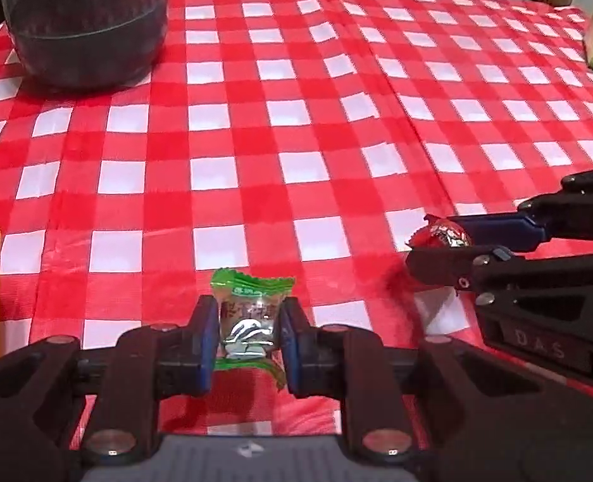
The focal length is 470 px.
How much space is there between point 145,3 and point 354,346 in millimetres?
287

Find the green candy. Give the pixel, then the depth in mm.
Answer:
(253, 320), 148 mm

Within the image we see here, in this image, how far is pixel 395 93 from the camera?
354 mm

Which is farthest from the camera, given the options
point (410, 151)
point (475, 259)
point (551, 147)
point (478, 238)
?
point (551, 147)

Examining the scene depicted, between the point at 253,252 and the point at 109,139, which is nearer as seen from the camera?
the point at 253,252

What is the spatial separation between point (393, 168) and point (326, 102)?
0.078 m

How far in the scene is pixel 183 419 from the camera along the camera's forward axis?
19.7 cm

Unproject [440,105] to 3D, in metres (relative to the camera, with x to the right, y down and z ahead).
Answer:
(0.118, -0.107, 0.358)

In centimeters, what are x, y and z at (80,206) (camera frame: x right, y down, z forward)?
(-12.6, -1.8, 25.4)

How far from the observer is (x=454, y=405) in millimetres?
75

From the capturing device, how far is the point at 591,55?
1.476 ft

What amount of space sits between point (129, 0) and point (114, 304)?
20.0 centimetres

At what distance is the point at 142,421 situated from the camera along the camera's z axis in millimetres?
67

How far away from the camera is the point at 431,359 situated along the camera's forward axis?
0.091 metres

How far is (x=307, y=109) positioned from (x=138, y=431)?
298 millimetres

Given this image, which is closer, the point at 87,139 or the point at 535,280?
the point at 535,280

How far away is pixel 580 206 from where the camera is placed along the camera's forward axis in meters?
0.178

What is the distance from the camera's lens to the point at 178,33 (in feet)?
1.244
